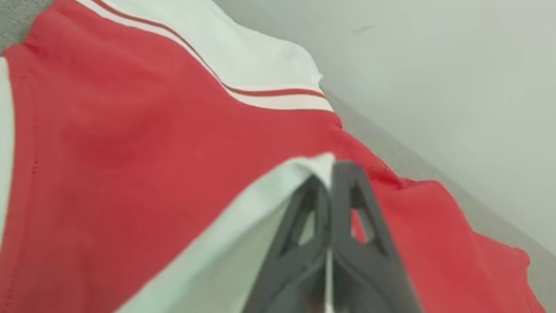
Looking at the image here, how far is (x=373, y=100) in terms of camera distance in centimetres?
56.7

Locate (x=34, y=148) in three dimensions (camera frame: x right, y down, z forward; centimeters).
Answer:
(-8.7, -0.3, 18.7)

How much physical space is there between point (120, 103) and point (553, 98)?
1.713 feet

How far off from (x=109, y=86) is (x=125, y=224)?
0.06 metres

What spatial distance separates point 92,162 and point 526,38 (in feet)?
1.54

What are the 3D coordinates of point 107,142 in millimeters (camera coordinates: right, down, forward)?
(-69, -6, 213)

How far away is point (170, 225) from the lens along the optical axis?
21.4 centimetres

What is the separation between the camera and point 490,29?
50.5 cm

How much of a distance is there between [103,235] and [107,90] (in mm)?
67

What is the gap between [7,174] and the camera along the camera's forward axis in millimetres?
176

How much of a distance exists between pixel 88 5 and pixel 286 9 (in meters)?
0.28

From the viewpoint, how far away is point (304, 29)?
19.88 inches

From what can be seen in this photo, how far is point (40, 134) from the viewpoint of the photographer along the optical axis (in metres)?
0.19

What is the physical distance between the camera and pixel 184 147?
24.3 cm

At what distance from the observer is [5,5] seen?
218 mm

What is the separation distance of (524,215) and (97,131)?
2.210 feet

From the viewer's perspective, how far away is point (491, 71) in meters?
0.54

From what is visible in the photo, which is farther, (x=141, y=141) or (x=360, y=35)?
(x=360, y=35)

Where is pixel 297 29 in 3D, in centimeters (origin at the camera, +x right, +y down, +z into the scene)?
(2.0, -12.6, 50.5)
